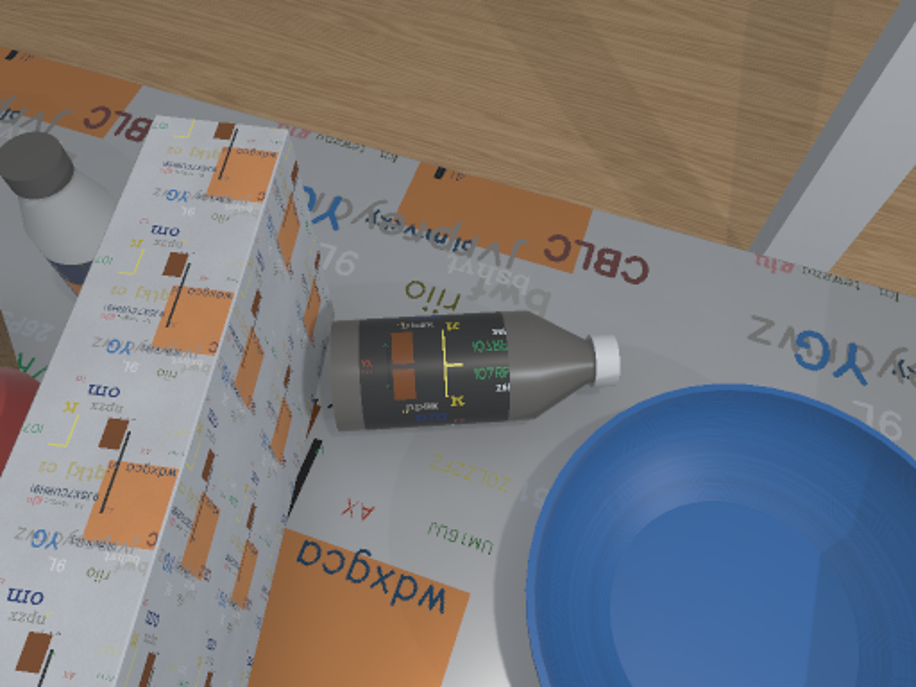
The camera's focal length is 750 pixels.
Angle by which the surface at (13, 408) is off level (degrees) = 65
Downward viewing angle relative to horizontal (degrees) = 62
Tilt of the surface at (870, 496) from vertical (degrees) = 43
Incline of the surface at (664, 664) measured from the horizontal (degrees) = 0
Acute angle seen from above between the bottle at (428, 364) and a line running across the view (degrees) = 4
